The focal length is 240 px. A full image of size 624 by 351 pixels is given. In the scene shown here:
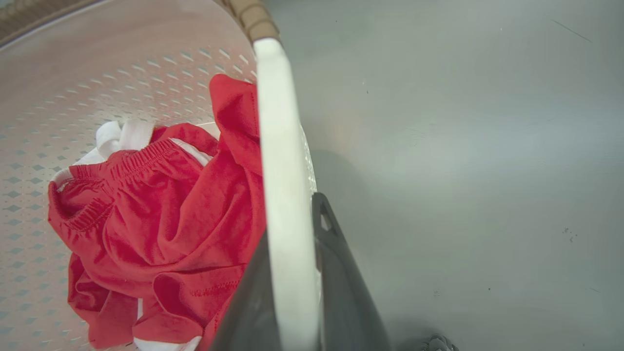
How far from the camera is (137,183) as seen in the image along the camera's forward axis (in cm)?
16.9

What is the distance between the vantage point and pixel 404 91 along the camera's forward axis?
246 millimetres

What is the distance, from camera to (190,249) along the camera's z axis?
157 mm

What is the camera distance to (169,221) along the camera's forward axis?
0.527 ft

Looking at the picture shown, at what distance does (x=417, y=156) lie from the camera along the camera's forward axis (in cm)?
24.6

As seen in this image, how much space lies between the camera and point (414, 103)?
0.803 feet

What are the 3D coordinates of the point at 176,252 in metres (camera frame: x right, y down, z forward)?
(-0.087, 0.037, 0.154)

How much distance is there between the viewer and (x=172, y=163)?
171 millimetres

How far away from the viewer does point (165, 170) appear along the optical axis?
16.9 cm

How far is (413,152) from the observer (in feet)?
0.809

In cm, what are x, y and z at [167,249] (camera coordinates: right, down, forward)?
(-9.3, 3.5, 15.4)

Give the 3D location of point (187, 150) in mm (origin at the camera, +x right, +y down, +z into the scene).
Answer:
(-91, -32, 176)
